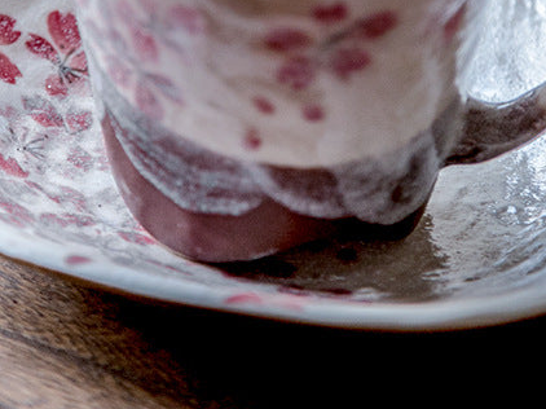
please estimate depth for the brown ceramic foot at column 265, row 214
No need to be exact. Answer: approx. 33 centimeters
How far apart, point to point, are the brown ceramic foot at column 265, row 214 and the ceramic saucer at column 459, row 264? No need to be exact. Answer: approx. 4 centimeters
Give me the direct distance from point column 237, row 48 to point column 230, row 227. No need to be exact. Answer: approx. 4 centimeters
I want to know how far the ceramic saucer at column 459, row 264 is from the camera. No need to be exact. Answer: approx. 34 centimeters
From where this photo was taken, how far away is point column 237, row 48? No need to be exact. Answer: approx. 30 centimeters
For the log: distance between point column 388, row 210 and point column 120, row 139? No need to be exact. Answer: approx. 5 centimeters
